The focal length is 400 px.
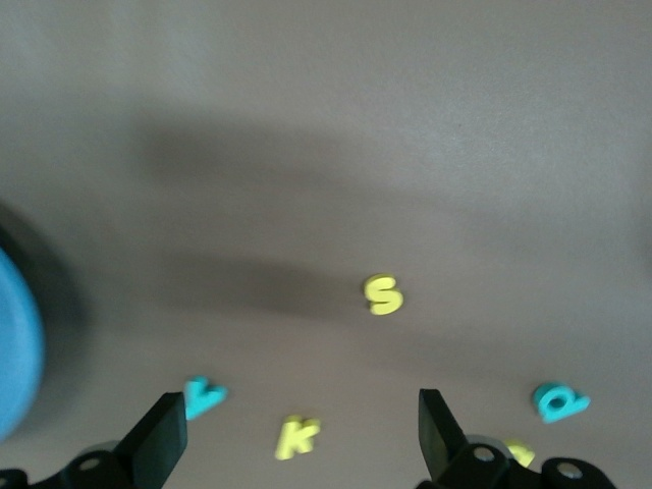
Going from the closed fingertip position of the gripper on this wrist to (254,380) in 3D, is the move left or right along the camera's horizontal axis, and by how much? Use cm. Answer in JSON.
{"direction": "left", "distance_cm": 4.2}

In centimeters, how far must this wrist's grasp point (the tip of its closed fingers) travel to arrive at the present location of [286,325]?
10.0

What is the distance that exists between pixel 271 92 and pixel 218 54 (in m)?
0.035

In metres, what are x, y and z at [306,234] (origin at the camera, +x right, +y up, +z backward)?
(-0.014, 0.009, -0.245)

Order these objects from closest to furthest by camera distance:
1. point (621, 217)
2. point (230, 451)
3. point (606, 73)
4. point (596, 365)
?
point (606, 73) < point (621, 217) < point (596, 365) < point (230, 451)

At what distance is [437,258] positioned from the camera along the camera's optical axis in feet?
0.814

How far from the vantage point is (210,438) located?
0.288 m

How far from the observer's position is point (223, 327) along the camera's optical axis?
0.862 feet

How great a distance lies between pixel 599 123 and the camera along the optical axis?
225mm

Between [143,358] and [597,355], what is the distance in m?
0.310

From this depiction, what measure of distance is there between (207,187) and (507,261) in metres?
0.192

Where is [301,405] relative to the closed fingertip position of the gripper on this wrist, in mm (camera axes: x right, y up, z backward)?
(-10, -49, -115)

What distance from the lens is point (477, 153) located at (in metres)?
0.231

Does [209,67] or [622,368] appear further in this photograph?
[622,368]

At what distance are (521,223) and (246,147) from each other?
17.3 cm

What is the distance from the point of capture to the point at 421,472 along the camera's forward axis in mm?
294

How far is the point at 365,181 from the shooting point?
0.774ft

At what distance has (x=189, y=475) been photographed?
0.975 ft

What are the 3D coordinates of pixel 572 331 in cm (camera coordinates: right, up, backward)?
(16.2, -5.5, -26.1)

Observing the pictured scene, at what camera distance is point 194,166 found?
0.769 feet

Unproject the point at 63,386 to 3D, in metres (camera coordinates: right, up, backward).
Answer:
(-0.187, -0.097, -0.276)

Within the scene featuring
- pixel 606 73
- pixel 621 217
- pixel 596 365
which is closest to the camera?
pixel 606 73

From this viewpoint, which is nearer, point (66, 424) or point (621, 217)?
point (621, 217)

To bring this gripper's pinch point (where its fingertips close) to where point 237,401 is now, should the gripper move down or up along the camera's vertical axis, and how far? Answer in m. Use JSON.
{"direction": "down", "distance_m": 0.046}

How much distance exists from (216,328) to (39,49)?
0.191m

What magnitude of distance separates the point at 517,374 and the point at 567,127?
163 millimetres
